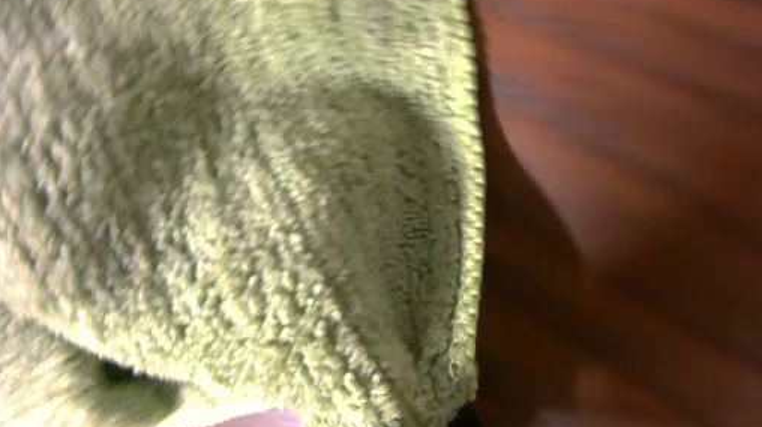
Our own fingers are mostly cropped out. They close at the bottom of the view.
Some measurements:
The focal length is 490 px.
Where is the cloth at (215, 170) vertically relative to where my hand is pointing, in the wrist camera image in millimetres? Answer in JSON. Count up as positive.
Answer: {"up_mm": 44}
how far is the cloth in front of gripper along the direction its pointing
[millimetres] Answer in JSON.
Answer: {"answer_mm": 25}
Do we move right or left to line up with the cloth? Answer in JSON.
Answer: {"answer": "left"}
